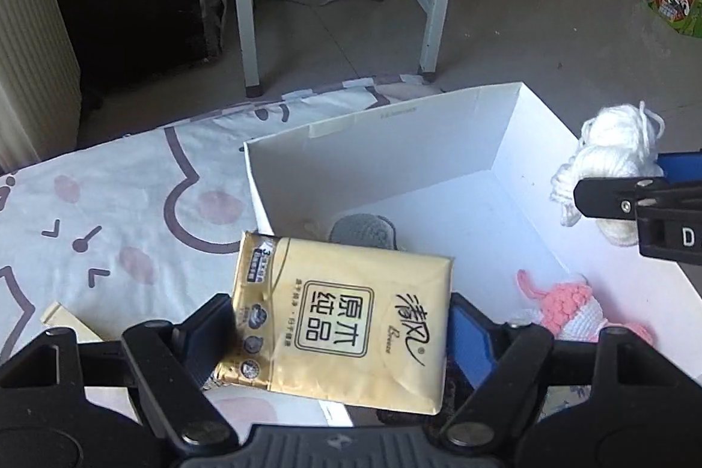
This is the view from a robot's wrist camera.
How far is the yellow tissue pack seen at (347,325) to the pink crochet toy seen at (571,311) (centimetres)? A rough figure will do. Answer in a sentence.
The distance of the yellow tissue pack seen at (347,325) from the pink crochet toy seen at (571,311) is about 27 centimetres.
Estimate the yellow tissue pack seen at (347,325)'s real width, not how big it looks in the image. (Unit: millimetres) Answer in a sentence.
The yellow tissue pack seen at (347,325) is roughly 65 millimetres across.
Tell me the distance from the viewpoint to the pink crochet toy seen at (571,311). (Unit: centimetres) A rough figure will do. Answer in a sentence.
The pink crochet toy seen at (571,311) lies at roughly 31 centimetres from the camera.
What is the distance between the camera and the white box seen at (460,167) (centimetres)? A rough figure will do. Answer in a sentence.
Seen from the camera, the white box seen at (460,167) lies at a depth of 45 centimetres.
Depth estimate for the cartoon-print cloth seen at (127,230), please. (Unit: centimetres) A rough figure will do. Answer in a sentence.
The distance between the lens and the cartoon-print cloth seen at (127,230) is 41 centimetres.
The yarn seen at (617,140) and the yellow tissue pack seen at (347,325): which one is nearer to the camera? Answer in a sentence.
In the depth comparison of the yarn seen at (617,140) and the yellow tissue pack seen at (347,325), the closer one is the yellow tissue pack.
